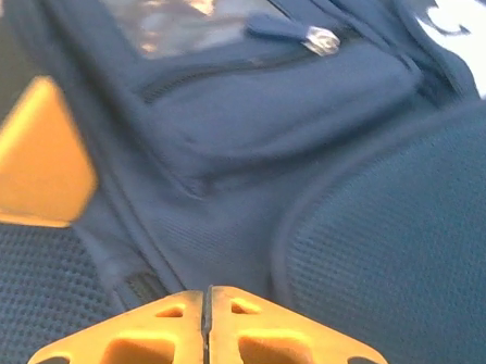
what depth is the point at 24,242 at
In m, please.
Close to 0.150 metres.
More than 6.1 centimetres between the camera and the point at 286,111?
yes
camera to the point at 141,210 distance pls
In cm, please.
It's 13.5 centimetres away.
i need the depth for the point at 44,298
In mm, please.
I'd estimate 145 millimetres.
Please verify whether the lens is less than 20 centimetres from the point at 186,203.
yes
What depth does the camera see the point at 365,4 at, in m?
About 0.204 metres.
